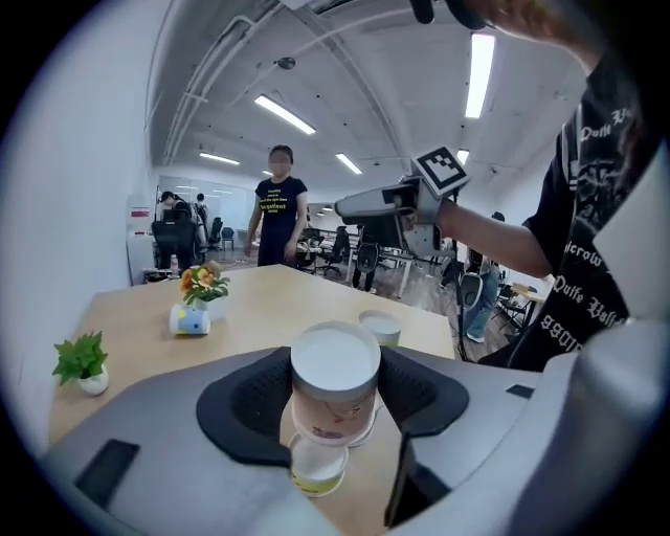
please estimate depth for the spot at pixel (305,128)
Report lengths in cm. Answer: about 225.3 centimeters
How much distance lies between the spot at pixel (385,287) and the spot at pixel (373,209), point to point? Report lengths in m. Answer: about 3.426 meters
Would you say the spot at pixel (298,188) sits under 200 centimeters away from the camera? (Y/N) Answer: Y
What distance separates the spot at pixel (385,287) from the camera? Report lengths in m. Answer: about 3.409 meters
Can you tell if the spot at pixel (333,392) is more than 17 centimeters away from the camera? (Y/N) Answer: N
